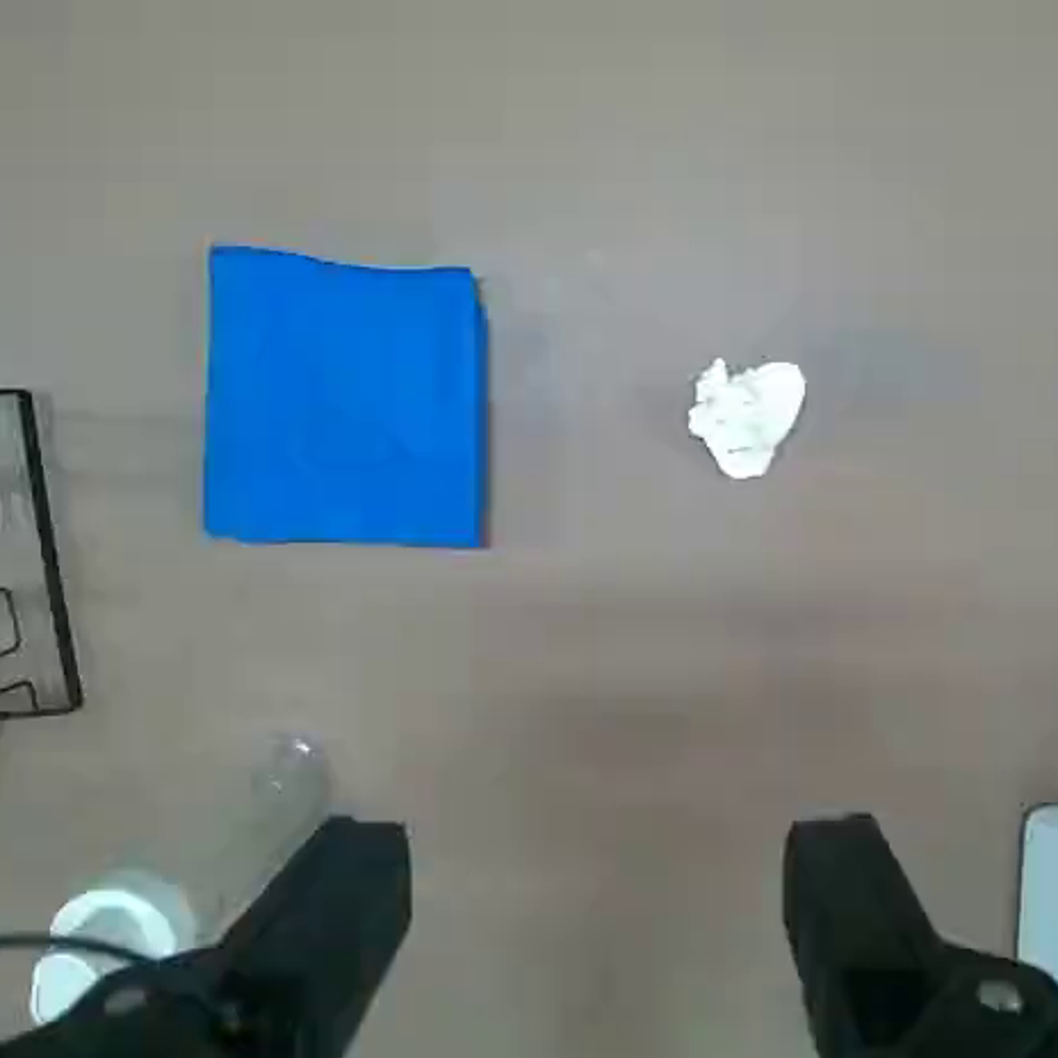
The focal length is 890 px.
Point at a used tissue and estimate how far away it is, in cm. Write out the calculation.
Location: (744, 418)
Endpoints: (715, 462), (764, 364)
Size in the image = √((764 - 715)² + (462 - 364)²) = 110 px
Actual size ≈ 7.5 cm
Distance from the camera = focal length × actual size / size in the image = 890 × 7.5 / 110 = 60.7 cm
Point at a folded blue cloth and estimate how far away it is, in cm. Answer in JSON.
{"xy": [345, 397], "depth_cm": 58.8}
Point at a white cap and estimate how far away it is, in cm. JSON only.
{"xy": [128, 915], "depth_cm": 41.9}
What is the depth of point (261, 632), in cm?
63.0
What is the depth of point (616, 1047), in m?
0.681
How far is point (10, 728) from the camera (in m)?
0.637
